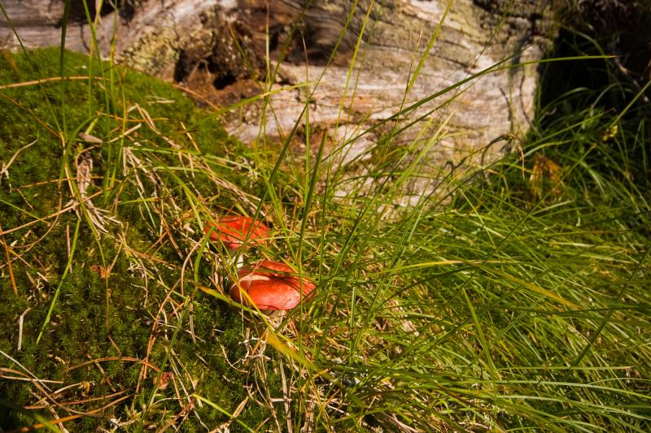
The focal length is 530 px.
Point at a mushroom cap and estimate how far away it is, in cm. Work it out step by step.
Position in the image: (271, 286)
Edge pixels: (230, 286), (313, 289)
Size in pixels = sqrt((313 - 230)^2 + (289 - 286)^2) = 83 px
Actual size ≈ 6.3 cm
Depth = focal length * actual size / size in pixels = 530 * 6.3 / 83 = 40.2 cm
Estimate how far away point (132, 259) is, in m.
0.42
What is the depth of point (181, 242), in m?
0.45
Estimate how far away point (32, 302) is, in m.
0.38
